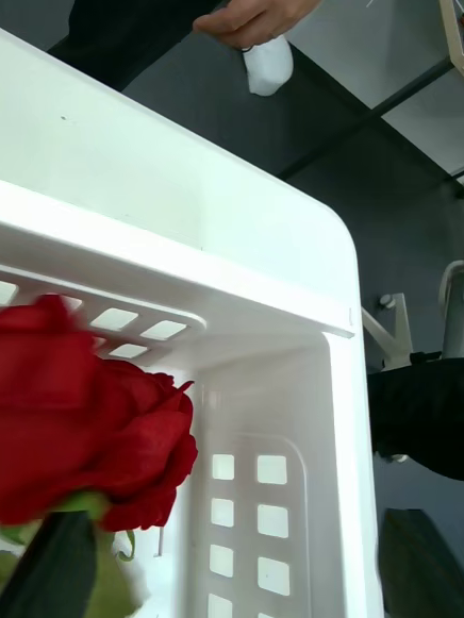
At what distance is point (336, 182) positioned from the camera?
6.110 feet

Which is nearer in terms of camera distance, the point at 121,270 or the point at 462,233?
the point at 121,270

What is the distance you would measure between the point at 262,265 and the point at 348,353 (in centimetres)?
16.0

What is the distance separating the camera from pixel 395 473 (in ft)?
5.18

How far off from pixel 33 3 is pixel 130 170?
121.7 cm

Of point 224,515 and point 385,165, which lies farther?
point 385,165

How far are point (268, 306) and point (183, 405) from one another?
6.1 cm

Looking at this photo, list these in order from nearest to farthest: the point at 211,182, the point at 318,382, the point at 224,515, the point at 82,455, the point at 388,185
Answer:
the point at 82,455, the point at 318,382, the point at 224,515, the point at 211,182, the point at 388,185

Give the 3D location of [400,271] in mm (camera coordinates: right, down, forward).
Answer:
(811, -179, 2022)

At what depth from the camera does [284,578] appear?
0.643 feet

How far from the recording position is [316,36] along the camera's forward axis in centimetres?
183.0

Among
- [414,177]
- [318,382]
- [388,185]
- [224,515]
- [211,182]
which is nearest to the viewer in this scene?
[318,382]

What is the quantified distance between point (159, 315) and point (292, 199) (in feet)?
0.88

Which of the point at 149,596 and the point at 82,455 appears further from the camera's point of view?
the point at 149,596

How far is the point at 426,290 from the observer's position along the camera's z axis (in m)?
2.13

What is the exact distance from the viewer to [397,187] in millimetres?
2221

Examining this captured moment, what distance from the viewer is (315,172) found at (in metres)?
1.78

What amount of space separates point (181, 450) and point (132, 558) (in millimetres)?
93

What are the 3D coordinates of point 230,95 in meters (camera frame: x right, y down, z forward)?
(-0.006, -0.798, 1.565)

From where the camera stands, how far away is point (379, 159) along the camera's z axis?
2.18 m

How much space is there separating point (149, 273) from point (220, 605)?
188mm

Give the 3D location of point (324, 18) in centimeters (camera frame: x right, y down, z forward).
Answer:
(38.5, -121.8, 176.0)

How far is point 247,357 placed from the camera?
240mm
